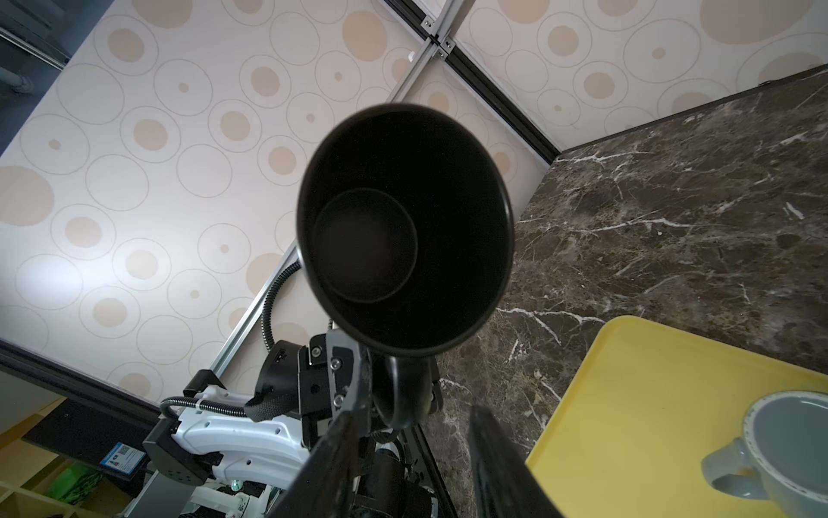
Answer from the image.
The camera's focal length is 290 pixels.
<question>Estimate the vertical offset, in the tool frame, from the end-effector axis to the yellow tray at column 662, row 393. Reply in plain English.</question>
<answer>The up/down offset of the yellow tray at column 662, row 393 from the tool axis, in the gripper frame, is 170 millimeters down.</answer>
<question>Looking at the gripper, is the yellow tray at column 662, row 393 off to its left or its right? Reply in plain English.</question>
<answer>To line up with the yellow tray, the gripper must shift right.</answer>
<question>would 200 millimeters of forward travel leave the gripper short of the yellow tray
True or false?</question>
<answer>False</answer>
